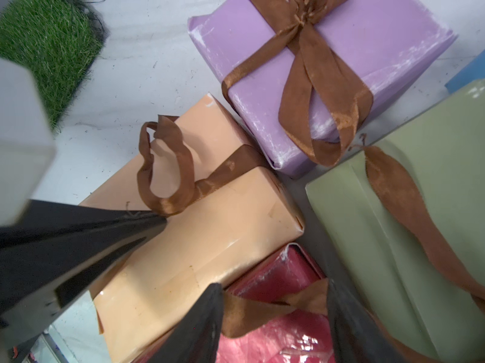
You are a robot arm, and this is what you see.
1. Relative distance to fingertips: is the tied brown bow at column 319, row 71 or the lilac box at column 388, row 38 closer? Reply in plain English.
Pretty sure it's the tied brown bow.
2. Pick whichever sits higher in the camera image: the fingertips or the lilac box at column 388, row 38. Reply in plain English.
In the camera image, the lilac box at column 388, row 38 appears higher than the fingertips.
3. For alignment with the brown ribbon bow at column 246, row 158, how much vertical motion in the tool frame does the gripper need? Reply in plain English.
Offset is 3.4 cm up.
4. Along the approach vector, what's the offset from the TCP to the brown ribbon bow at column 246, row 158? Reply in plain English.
7.6 cm in the pointing direction.
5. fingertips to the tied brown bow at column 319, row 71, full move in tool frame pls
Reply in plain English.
The gripper should go 2.8 cm right, 8.6 cm up and 8.0 cm forward.
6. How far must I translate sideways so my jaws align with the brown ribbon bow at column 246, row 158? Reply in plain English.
2.0 cm left, roughly.
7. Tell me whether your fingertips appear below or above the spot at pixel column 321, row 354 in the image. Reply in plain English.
The fingertips appear above the spot at pixel column 321, row 354 in the image.
